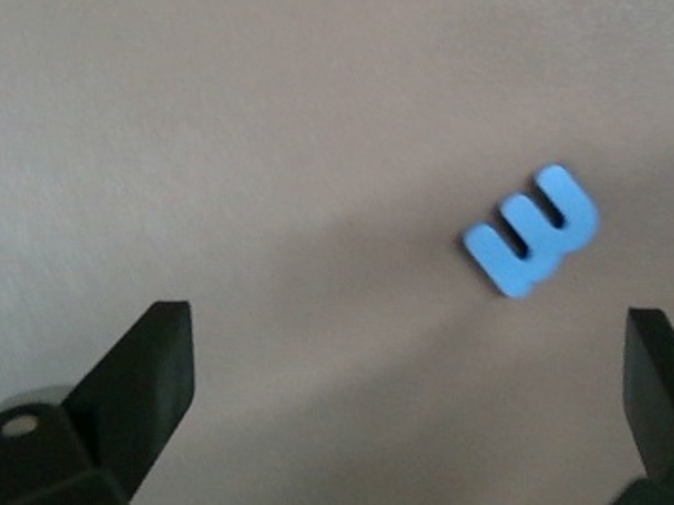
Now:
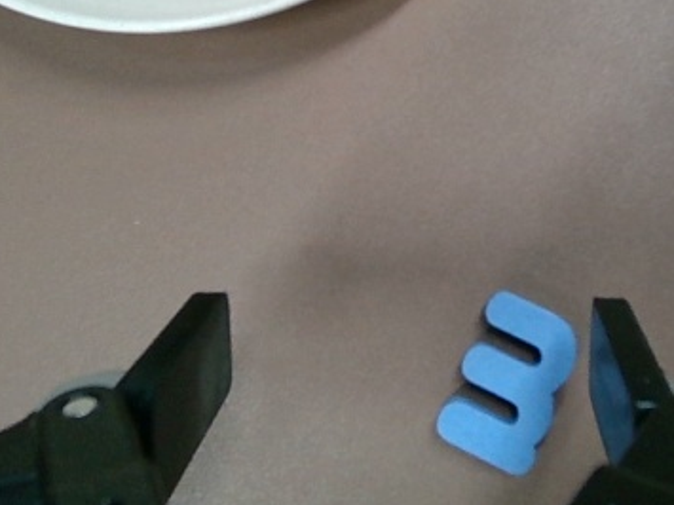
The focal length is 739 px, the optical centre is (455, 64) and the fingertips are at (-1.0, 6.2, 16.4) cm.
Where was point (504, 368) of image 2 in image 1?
[535, 221]
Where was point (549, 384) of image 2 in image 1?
[564, 247]
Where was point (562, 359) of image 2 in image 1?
[581, 233]
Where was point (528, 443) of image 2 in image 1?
[529, 279]
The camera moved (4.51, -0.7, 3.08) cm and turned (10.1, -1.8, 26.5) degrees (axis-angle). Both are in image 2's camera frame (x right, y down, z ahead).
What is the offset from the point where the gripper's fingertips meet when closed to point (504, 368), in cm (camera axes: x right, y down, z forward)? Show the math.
In image 1: (535, 221)
Lens distortion: small
Corrected for the turn = (535, 221) rotated by (-10.1, 1.8, -26.5) degrees = (658, 298)
Disparity in x = 658 - 504 = 154 px
Pixels from centre = 658 - 455 = 203 px
Depth = (focal length * move right - pixels from centre * move ahead) / disparity = (739 * 4.51 - 203 * 3.08) / 154 = (3332.89 - 625.24) / 154 = 2707.65 / 154 = 17.6 cm
Right of the camera = (x - centre x) * depth / focal length = (504 - 455) * 17.6 / 739 = 1.2 cm
Down from the camera = (y - centre y) * depth / focal length = (368 - 64) * 17.6 / 739 = 7.2 cm
From the fingertips = (right, down, depth) - fingertips = (1.2, 7.2, 17.6) - (-1.0, 6.2, 16.4) = (2.2, 1.0, 1.2) cm
Between the fingers? maybe
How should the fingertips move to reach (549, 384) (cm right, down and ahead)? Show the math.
In image 1: (564, 247)
Lens distortion: small
Corrected for the turn = (564, 247) rotated by (-10.1, 1.8, -26.5) degrees = (699, 310)
Disparity in x = 699 - 549 = 150 px
Pixels from centre = 699 - 455 = 244 px
Depth = (focal length * move right - pixels from centre * move ahead) / disparity = (739 * 4.51 - 244 * 3.08) / 150 = (3332.89 - 751.52) / 150 = 2581.37 / 150 = 17.2 cm
Right of the camera = (x - centre x) * depth / focal length = (549 - 455) * 17.2 / 739 = 2.2 cm
Down from the camera = (y - centre y) * depth / focal length = (384 - 64) * 17.2 / 739 = 7.4 cm
From the fingertips = (right, down, depth) - fingertips = (2.2, 7.4, 17.2) - (-1.0, 6.2, 16.4) = (3.2, 1.2, 0.8) cm
Between the fingers? maybe
